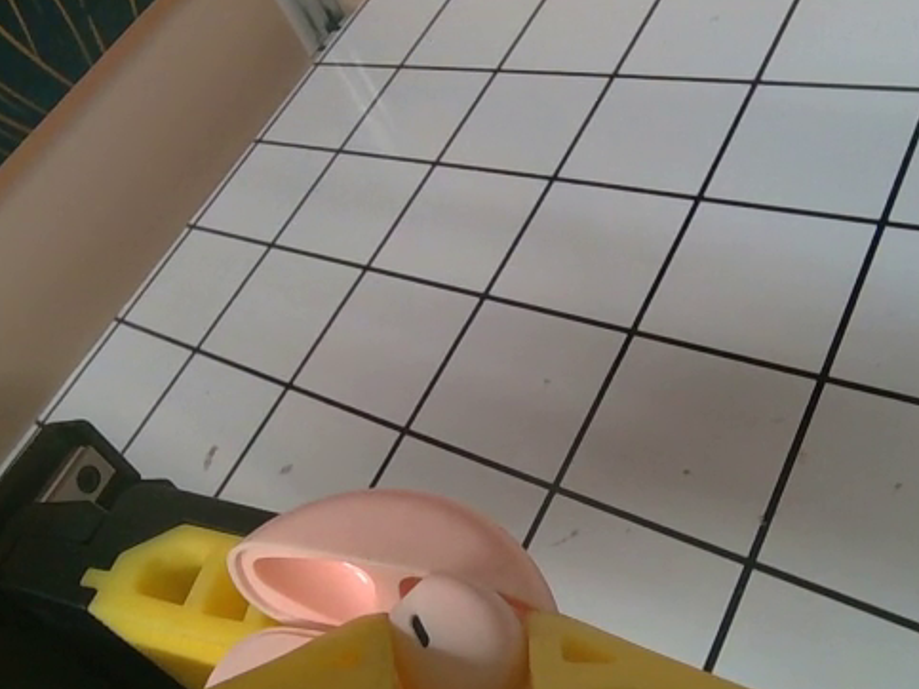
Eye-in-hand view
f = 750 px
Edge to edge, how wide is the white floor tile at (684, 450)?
About 3.6 inches.

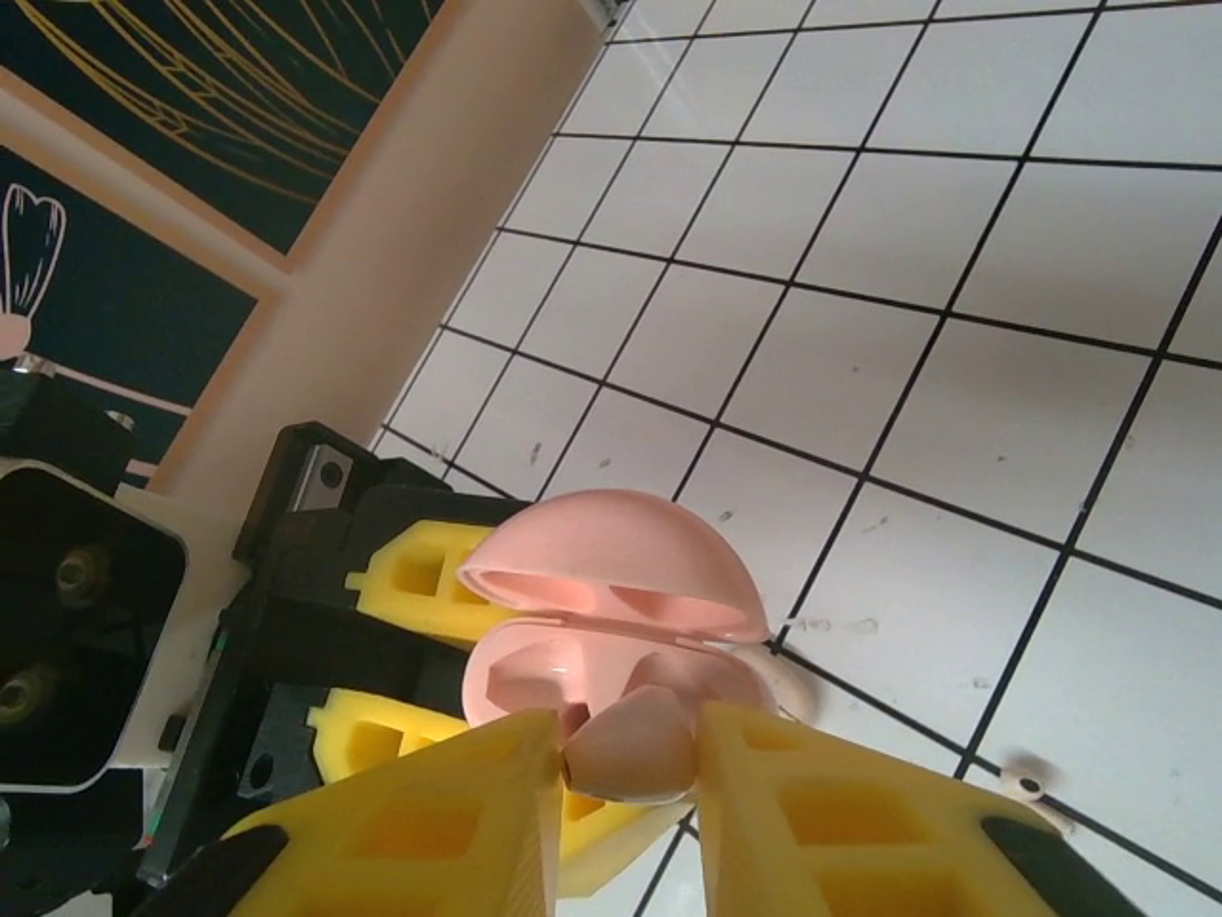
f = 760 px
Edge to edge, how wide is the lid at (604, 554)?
About 0.8 inches.

